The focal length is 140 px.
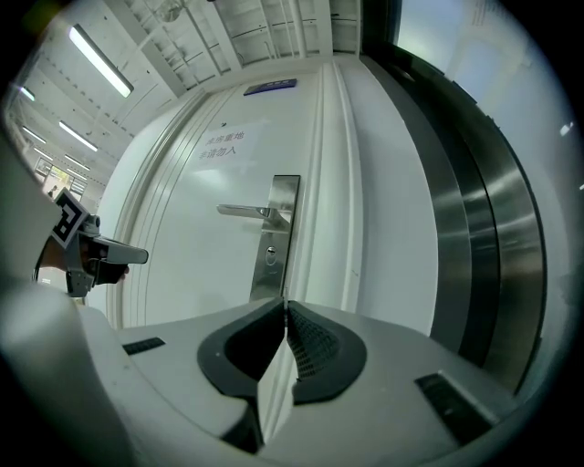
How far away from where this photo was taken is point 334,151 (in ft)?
0.956

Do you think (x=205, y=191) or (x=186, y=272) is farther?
(x=205, y=191)

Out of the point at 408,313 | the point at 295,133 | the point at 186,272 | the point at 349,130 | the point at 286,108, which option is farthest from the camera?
the point at 286,108

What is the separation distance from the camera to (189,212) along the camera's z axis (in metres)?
0.386

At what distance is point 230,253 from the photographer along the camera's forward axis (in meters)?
0.320

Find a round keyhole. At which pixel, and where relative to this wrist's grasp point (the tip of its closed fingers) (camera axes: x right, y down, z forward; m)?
(270, 256), offset (-0.036, 0.003, 0.185)

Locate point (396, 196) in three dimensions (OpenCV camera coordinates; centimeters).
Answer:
(23.0, -7.5, 25.1)

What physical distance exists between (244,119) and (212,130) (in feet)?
0.545

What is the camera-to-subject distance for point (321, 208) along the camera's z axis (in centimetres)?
26.8

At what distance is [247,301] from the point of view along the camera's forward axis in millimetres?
279

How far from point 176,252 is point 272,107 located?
0.664 meters

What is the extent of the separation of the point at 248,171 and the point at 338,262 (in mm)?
343

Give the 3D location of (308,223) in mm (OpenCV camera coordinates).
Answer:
(37, -16, 276)

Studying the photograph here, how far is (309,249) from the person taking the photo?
258 mm

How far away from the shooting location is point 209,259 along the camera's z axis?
0.326 m

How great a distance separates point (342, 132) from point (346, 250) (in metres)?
0.299

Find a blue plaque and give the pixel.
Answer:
(270,88)

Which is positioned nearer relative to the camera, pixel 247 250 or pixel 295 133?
pixel 247 250

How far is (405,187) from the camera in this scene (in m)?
0.253
